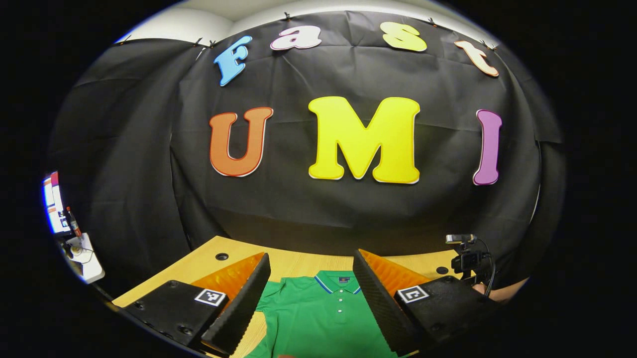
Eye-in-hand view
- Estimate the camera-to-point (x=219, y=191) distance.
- 0.54 m
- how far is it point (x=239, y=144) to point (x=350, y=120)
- 0.37 m
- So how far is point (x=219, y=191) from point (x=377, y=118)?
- 0.62 m
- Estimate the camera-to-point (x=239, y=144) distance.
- 0.49 m
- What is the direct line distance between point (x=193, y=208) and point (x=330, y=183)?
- 0.66 m
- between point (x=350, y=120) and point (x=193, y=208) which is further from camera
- point (x=193, y=208)
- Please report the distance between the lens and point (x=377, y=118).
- 0.39 m
